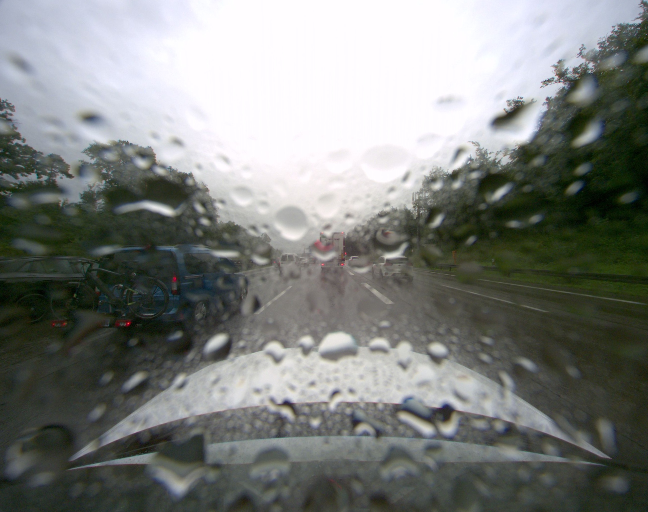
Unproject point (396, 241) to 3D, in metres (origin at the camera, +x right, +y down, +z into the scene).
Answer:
(18.86, -3.67, 67.49)

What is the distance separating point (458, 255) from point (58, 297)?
31.9 m

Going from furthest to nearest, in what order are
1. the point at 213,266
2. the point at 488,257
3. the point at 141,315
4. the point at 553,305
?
1. the point at 488,257
2. the point at 553,305
3. the point at 213,266
4. the point at 141,315

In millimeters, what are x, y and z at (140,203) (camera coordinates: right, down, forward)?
(-44287, -11812, 57155)

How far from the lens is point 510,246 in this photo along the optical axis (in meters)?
21.6

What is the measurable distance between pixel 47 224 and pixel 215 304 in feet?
189

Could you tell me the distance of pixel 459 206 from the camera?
89.4ft

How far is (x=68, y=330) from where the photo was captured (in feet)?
11.7

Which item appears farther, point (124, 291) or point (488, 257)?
point (488, 257)

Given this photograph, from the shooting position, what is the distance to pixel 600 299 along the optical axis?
7.90 meters

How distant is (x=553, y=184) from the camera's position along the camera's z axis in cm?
2208

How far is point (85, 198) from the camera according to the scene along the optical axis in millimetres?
59369

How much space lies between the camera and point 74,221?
44.5 meters

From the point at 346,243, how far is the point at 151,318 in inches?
852

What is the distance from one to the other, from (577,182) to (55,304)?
27571mm

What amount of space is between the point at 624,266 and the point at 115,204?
7202 centimetres

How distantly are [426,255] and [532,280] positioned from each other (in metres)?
25.1

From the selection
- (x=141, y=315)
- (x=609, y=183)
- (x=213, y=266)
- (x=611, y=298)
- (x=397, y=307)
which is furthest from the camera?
(x=609, y=183)

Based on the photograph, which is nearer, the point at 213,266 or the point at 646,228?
the point at 213,266

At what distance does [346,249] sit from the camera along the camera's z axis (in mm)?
24989

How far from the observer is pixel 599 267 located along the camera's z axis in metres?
12.1

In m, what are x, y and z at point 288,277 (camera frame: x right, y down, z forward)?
(-3.80, 2.14, 23.11)

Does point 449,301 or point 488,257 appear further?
point 488,257
